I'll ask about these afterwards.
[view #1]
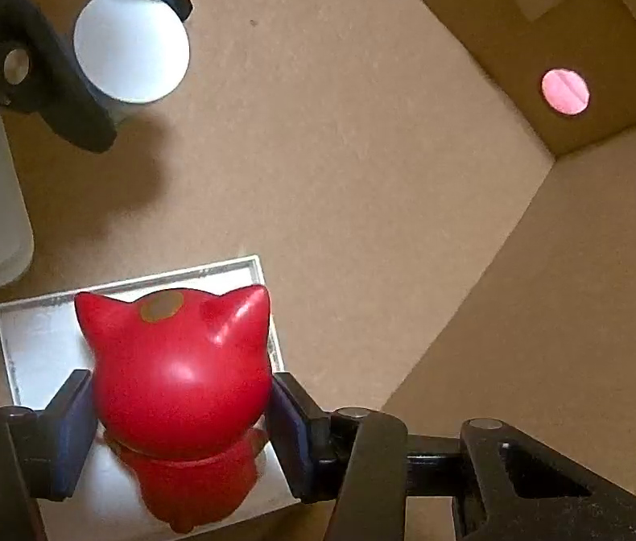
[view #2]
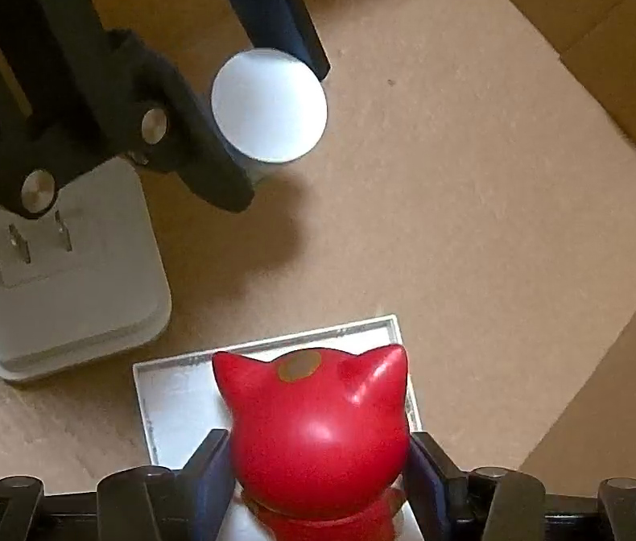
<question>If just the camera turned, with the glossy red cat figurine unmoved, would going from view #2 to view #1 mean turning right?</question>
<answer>yes</answer>
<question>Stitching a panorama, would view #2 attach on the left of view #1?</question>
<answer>yes</answer>
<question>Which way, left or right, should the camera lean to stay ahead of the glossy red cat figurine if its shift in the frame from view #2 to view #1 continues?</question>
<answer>left</answer>
